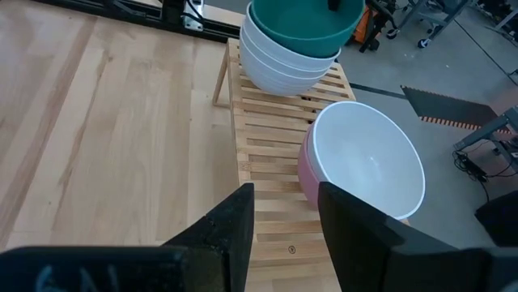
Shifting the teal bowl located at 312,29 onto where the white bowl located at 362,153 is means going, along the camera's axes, 5.4 cm right, 19.7 cm down and 6.7 cm back.
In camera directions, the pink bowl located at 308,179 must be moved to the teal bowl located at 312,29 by 2.9 cm right, 22.4 cm up and 12.5 cm forward.
